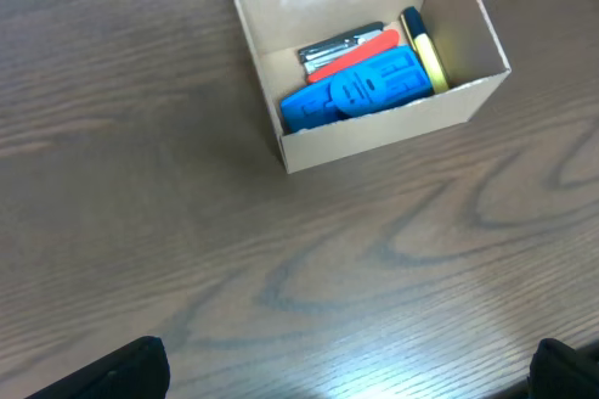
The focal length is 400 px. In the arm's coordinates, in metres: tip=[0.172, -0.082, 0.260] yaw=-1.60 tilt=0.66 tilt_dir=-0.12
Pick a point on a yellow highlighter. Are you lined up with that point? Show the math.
Yellow highlighter: pixel (413, 26)
Spot straight below the gripper: (321, 315)
Gap right in the picture ≈ 0.086 m
Gap up in the picture ≈ 0.286 m
Picture right, in the arm's axes = (cos(yaw), sin(yaw)) = (cos(-1.60), sin(-1.60)) = (-0.029, -1.000)
Picture up, in the arm's axes = (-sin(yaw), cos(yaw)) = (1.000, -0.029)
Move = gap right × picture right + gap up × picture up = 0.086 × (-0.029, -1.000) + 0.286 × (1.000, -0.029) = (0.284, -0.094) m
New position = tip + move = (0.172, -0.082) + (0.284, -0.094) = (0.456, -0.176) m
Length of the move = √(0.284² + (-0.094)²) = 0.299 m
Lined up (within 0.02 m)? 0.299 ≥ 0.02, so no
